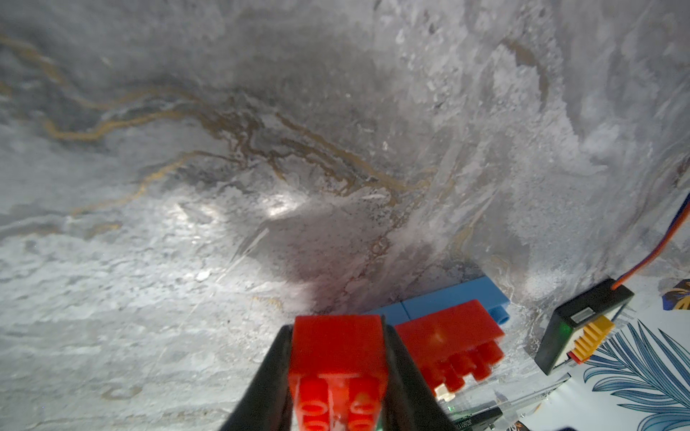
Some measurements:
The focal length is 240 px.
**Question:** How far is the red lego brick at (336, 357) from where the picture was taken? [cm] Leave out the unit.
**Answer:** 8.0

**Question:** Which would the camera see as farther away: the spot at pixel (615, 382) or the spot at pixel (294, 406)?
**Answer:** spot at pixel (615, 382)

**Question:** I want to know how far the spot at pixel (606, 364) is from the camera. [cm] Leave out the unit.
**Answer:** 45.9

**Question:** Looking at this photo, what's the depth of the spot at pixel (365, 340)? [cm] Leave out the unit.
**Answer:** 8.4

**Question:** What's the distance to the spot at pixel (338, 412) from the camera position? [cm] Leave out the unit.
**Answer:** 8.7

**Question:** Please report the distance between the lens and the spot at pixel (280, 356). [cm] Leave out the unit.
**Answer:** 7.5

